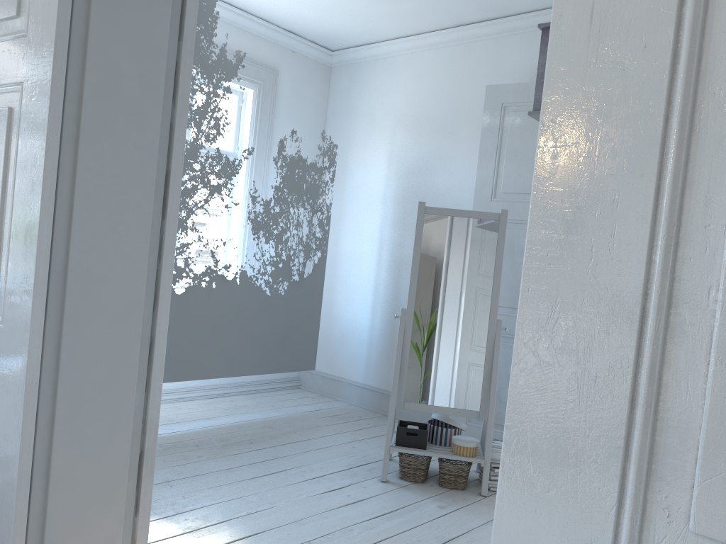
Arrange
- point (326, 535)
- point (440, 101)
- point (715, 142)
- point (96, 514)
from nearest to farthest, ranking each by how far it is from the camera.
1. point (715, 142)
2. point (96, 514)
3. point (326, 535)
4. point (440, 101)

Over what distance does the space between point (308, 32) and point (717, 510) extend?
15.7 ft

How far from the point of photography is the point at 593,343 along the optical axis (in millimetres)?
595

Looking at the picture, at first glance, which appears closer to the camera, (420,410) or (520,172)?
(420,410)

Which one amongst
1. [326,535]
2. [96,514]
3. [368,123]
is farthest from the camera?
[368,123]

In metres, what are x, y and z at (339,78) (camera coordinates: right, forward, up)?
(-0.20, 5.23, 1.70)

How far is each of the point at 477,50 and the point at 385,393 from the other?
2549 mm

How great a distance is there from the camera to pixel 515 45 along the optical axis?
4.16 meters

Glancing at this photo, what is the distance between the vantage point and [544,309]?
0.63m

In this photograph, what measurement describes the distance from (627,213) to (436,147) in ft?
13.4

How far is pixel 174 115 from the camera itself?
1.75 meters

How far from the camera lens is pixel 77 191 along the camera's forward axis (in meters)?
1.56

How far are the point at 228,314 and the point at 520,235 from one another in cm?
194

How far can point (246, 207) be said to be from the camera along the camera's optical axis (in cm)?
477

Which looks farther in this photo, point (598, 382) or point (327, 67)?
point (327, 67)

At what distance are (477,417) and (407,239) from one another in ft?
5.61

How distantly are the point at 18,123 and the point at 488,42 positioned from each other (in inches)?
136

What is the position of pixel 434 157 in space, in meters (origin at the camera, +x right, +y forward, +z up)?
(0.52, 4.55, 0.91)

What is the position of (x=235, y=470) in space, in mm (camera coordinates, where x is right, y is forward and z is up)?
(-651, 3214, -958)

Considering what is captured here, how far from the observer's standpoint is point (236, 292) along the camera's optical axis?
13.6 feet

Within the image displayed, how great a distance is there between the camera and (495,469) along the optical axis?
3285 mm

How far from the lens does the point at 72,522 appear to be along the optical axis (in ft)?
5.37

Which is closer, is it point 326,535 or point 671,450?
point 671,450
